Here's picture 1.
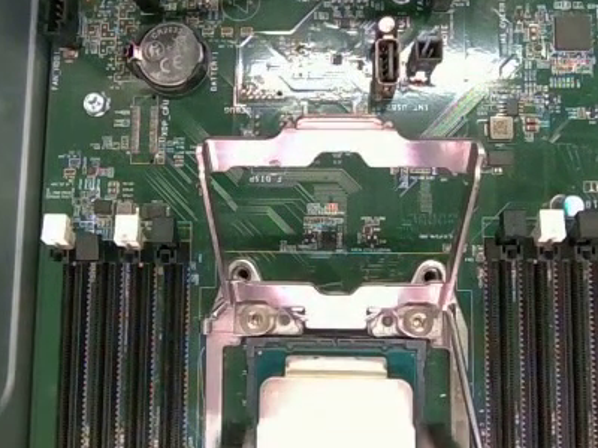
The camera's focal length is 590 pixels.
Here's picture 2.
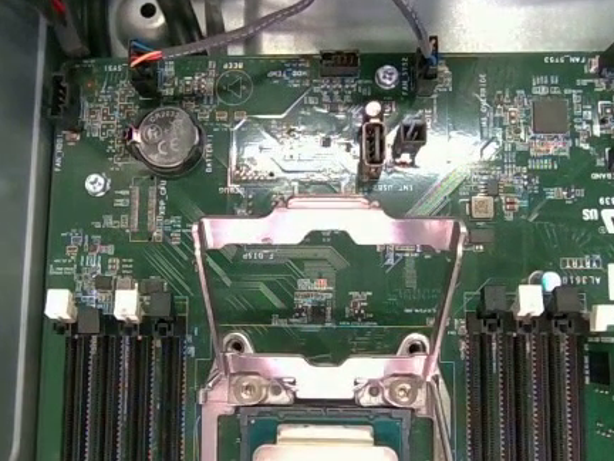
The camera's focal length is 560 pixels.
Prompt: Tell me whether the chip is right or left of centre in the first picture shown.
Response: right

